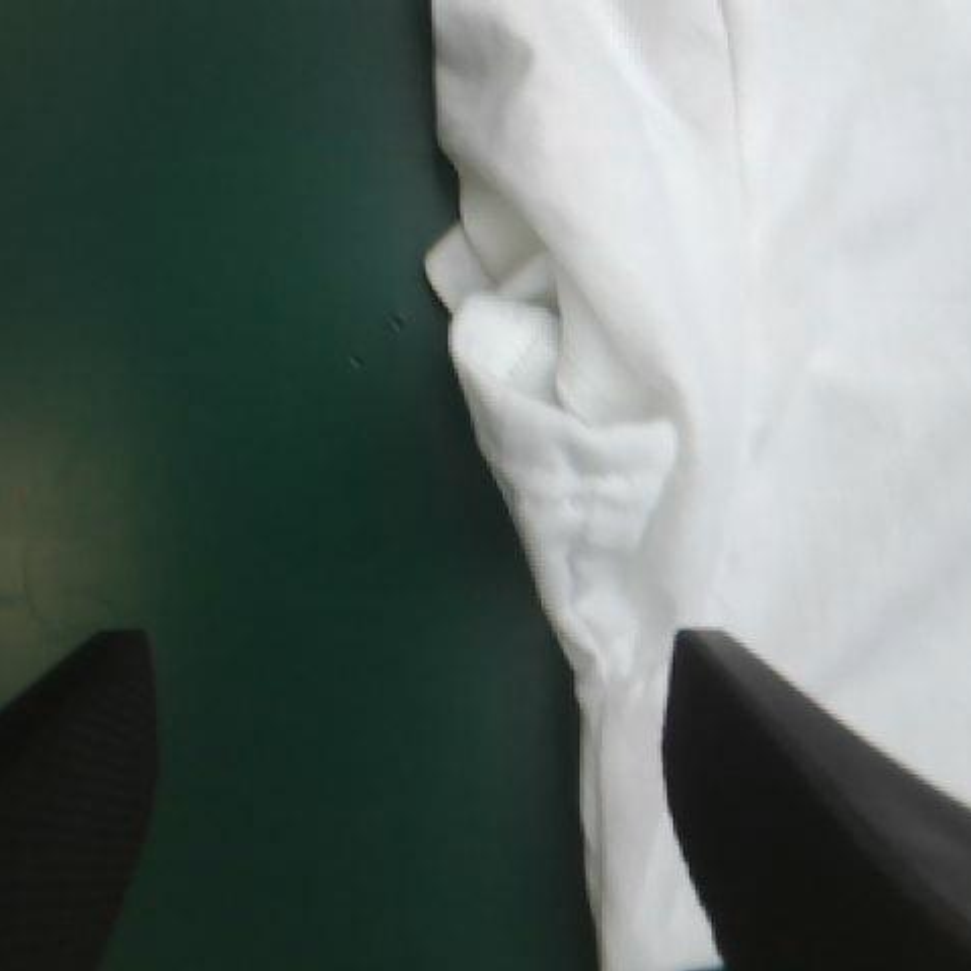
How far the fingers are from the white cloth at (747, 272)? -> 6.1 inches.
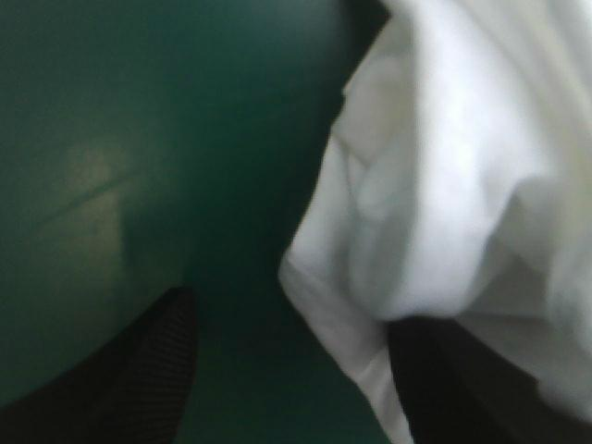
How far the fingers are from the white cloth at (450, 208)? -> 1.9 inches.
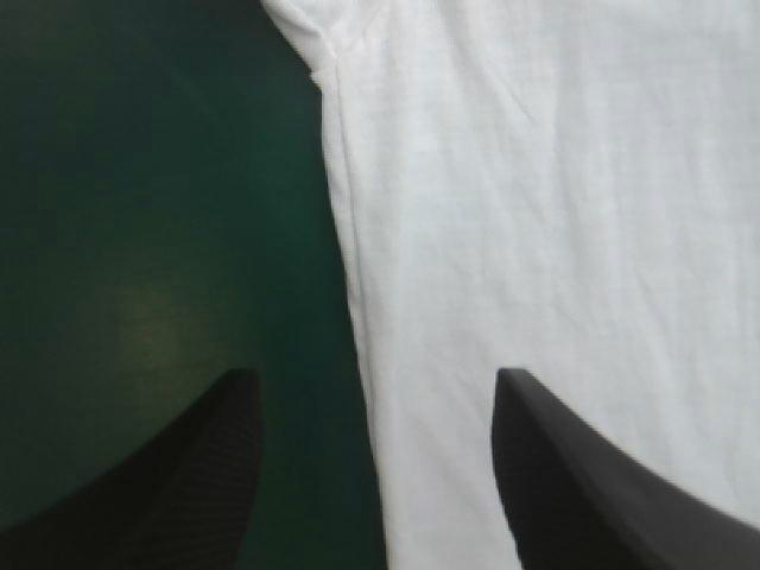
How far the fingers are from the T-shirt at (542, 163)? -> 3.8 inches.
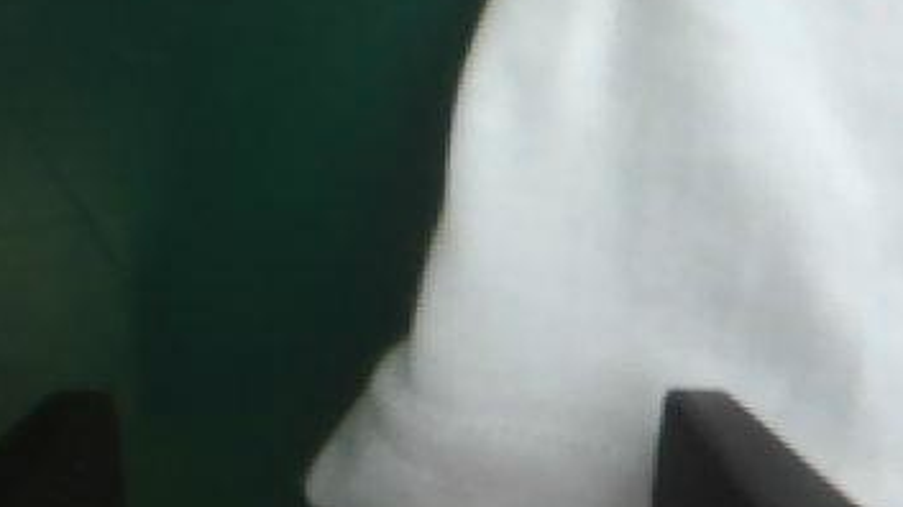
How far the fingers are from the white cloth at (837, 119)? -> 2.2 inches.
